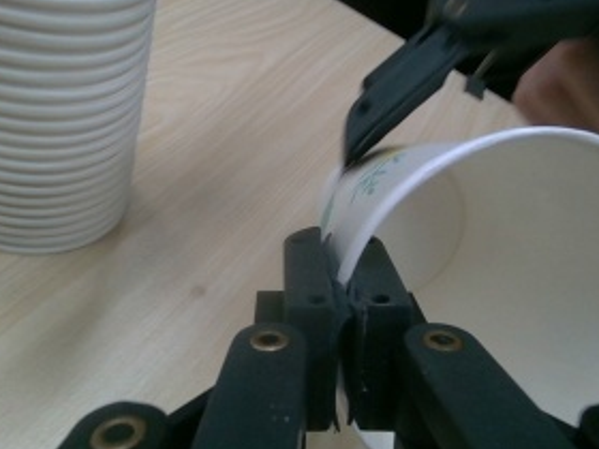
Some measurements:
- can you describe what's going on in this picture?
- a black gripper is pinching the rim of a white paper cup with a green pattern on it, over a light wood-look surface. a stack of white cups stands on the left. another black gripper-like part reaches in from the top right, also touching the cup.
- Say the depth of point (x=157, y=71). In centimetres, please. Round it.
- 29 centimetres.
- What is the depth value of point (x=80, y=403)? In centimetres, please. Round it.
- 15 centimetres.
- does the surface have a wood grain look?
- yes, light wood grain
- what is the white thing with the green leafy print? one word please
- cup
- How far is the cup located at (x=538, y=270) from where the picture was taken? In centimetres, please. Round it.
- 14 centimetres.
